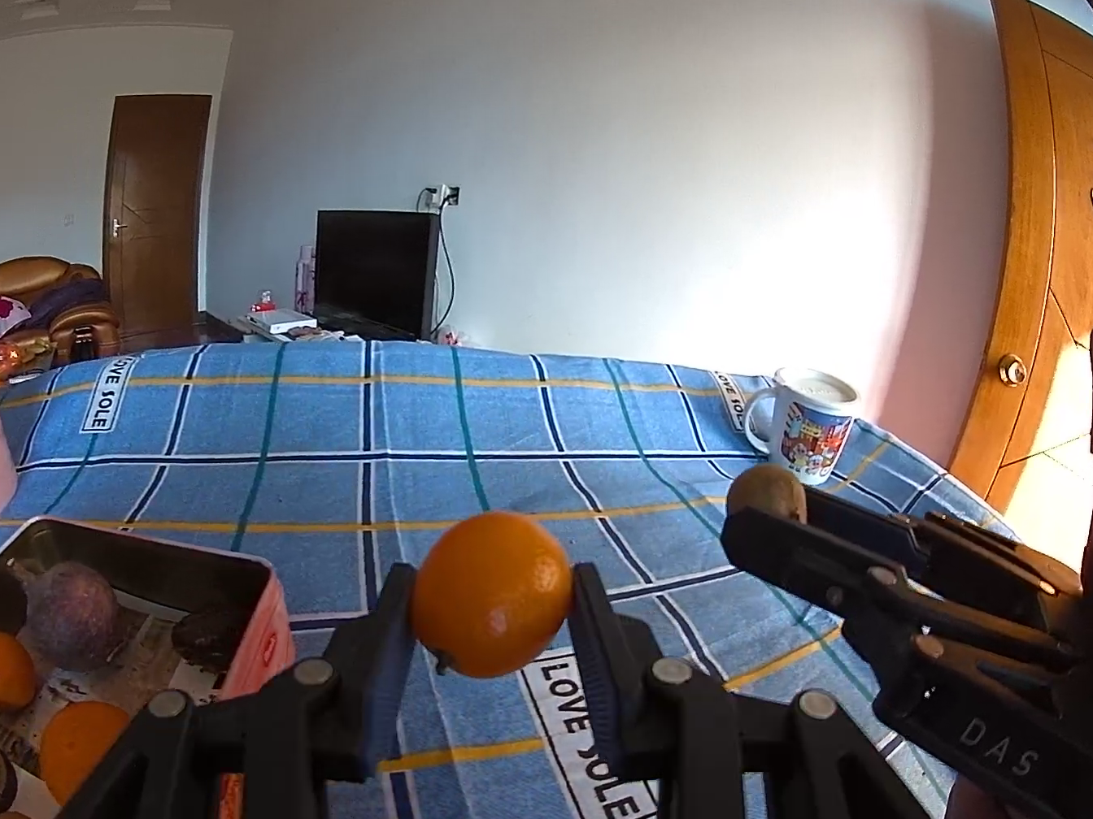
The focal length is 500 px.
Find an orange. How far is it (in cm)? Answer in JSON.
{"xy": [490, 598], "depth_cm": 9.9}
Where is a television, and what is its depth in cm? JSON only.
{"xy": [377, 261], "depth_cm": 170.6}
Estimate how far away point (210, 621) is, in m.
0.167
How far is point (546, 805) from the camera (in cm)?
14.6
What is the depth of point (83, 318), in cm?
218.3
